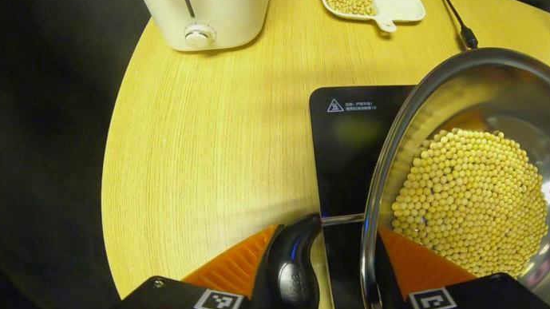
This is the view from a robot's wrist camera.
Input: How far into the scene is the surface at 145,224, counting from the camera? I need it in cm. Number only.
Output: 20.8
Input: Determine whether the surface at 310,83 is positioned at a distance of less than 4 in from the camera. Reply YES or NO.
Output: NO
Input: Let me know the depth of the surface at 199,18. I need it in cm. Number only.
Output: 19.9
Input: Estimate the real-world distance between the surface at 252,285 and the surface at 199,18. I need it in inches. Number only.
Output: 9.2
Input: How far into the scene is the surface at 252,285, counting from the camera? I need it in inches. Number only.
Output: 3.5
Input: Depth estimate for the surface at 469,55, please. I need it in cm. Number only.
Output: 10.4
